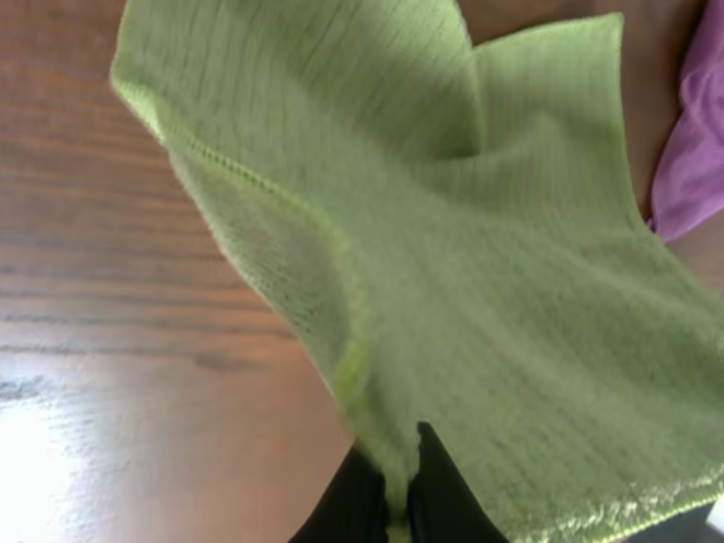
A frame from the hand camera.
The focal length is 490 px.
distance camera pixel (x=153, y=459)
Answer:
262mm
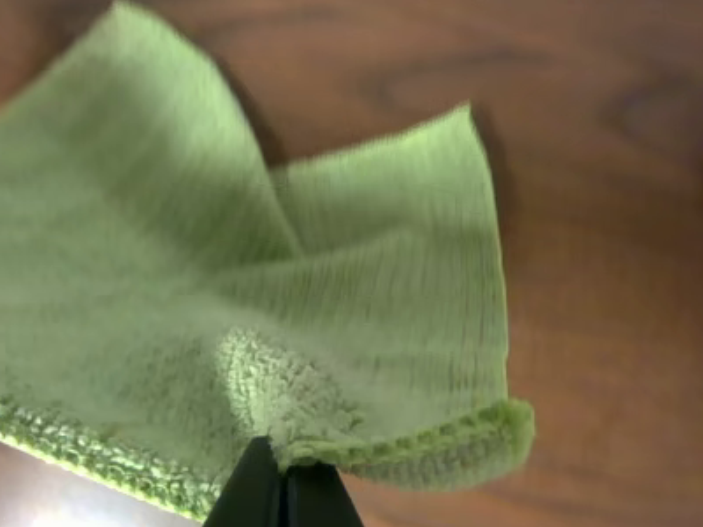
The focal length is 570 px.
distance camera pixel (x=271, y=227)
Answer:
293mm
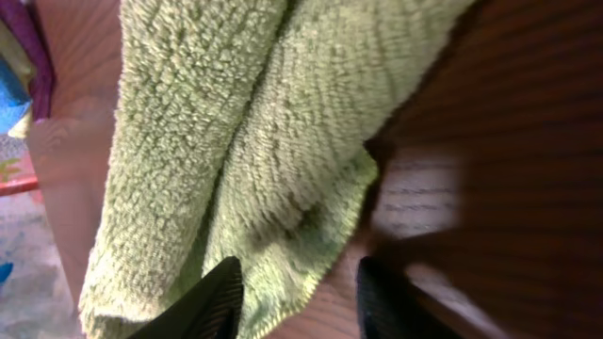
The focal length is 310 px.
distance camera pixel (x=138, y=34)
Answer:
73mm
